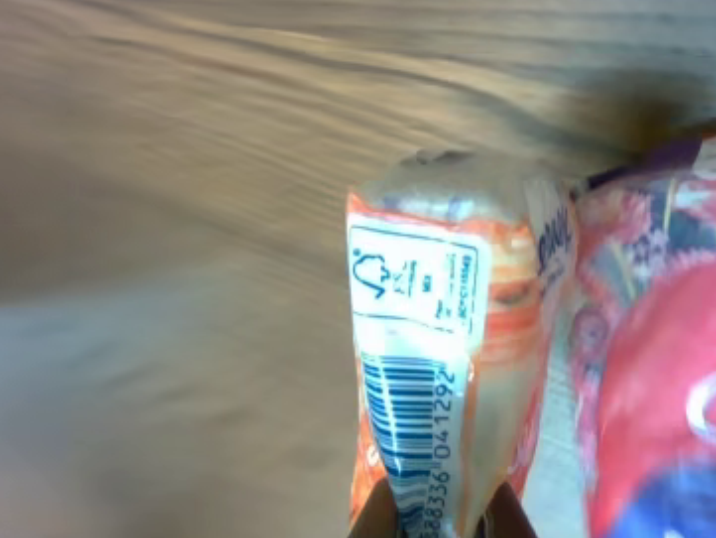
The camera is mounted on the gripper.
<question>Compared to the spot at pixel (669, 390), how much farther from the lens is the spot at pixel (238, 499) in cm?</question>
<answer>20 centimetres</answer>
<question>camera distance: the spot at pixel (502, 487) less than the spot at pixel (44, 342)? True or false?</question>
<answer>true</answer>
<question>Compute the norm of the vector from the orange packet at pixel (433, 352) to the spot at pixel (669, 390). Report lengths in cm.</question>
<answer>7 centimetres</answer>
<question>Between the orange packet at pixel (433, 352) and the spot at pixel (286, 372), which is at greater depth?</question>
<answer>the spot at pixel (286, 372)</answer>
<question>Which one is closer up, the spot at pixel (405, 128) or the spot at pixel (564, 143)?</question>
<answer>the spot at pixel (564, 143)</answer>
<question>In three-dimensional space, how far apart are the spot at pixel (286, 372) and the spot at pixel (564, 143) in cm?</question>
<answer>15 centimetres</answer>
